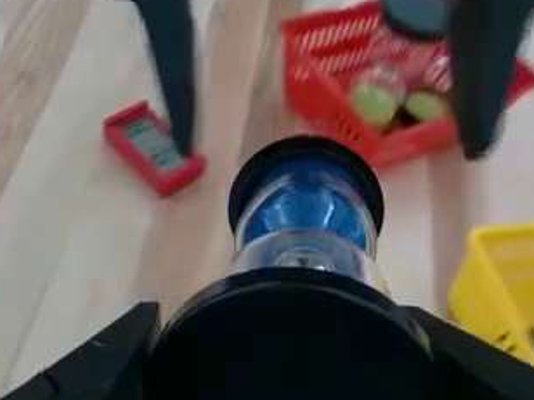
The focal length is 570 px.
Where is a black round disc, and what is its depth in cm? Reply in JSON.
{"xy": [292, 395], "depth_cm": 8.2}
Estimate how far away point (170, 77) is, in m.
0.132
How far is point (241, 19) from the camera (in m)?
0.453
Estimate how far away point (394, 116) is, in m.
0.388
